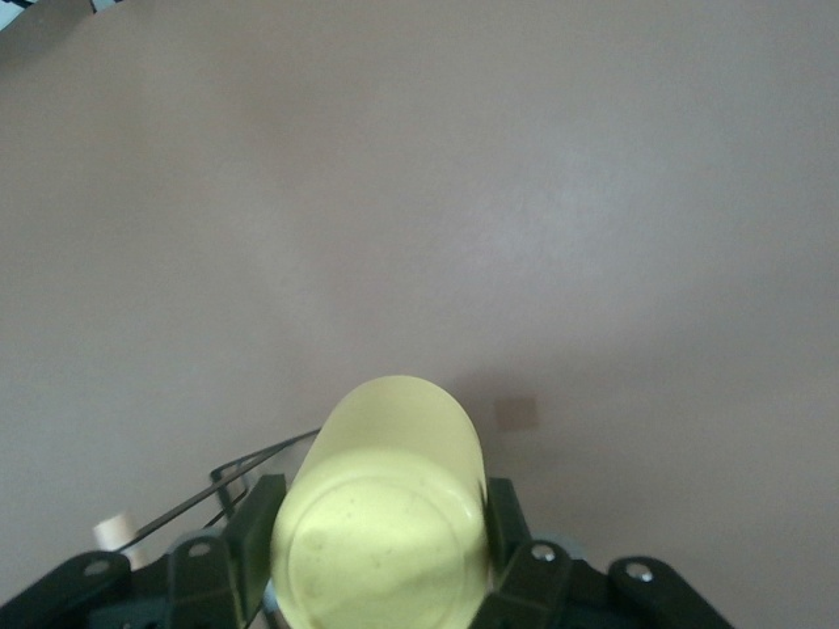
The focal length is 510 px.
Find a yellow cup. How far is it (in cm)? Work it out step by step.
Position in the image: (380, 540)
Edges: (283, 502), (483, 502)
Size in pixels = 483 - 283 = 200 px
Real size ≈ 5.4 cm
Distance from the camera = focal length · real size / size in pixels = 510 · 5.4 / 200 = 13.8 cm
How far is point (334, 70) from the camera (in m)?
0.38
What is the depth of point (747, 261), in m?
0.33
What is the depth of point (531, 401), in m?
0.36
